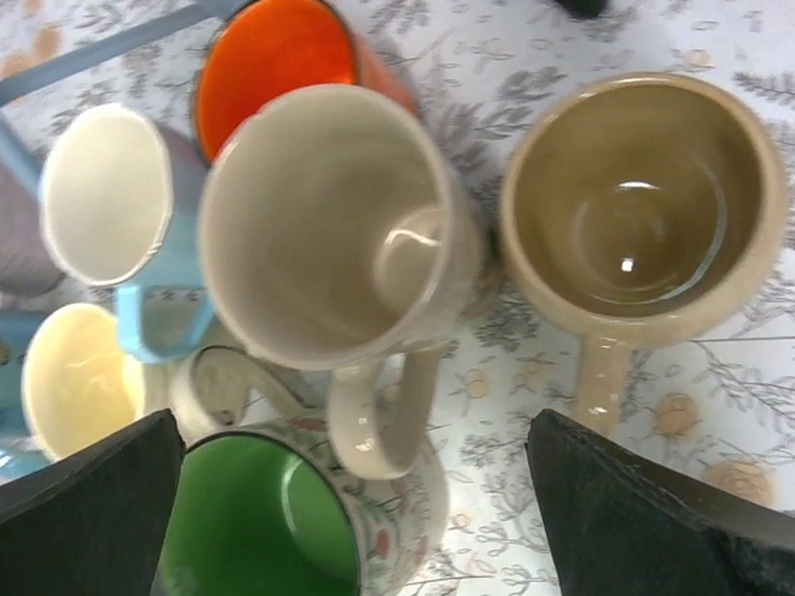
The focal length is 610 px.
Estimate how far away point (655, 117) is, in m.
0.22
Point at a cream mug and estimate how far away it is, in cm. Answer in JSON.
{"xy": [348, 253], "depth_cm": 28.9}
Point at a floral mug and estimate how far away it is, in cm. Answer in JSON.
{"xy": [298, 543], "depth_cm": 30.3}
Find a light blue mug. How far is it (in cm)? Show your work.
Location: (123, 170)
Edges: (117, 104), (132, 355)
Apparent size = √((132 - 117)² + (355 - 104)²) = 251 px
True size ≈ 11.3 cm
Distance = focal length · true size / apparent size = 610 · 11.3 / 251 = 27.5 cm
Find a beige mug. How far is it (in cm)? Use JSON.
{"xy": [643, 197], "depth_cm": 27.0}
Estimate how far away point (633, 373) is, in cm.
28.5
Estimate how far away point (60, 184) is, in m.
0.29
